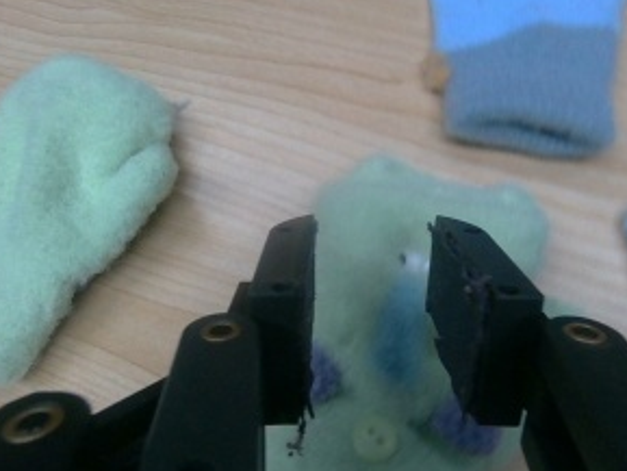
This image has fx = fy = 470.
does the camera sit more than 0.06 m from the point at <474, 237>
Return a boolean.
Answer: True
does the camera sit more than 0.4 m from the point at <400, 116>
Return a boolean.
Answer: False
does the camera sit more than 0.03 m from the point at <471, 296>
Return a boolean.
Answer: True
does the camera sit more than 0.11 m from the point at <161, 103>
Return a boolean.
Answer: True
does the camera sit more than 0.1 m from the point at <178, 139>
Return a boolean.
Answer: True
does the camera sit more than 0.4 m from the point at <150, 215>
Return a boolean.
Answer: False
